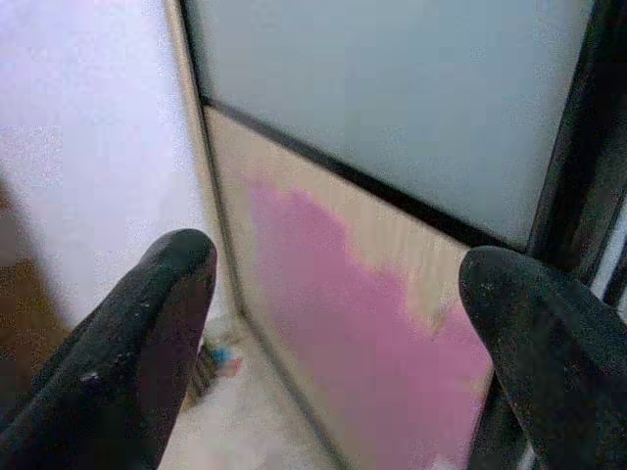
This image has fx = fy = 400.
Operator: Less than 10cm from the camera: is that where point 559,352 is? (Y/N)
Robot: Y.
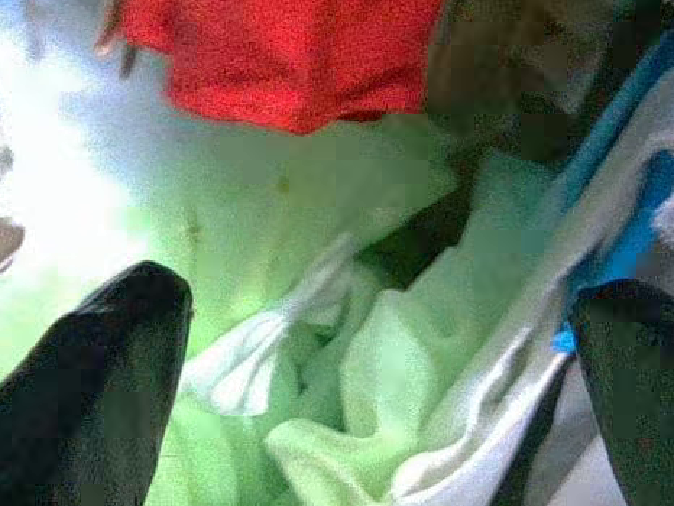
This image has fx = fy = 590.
Operator: Less than 8.8cm from the camera: is that where point 402,487 is? (Y/N)
Robot: N.
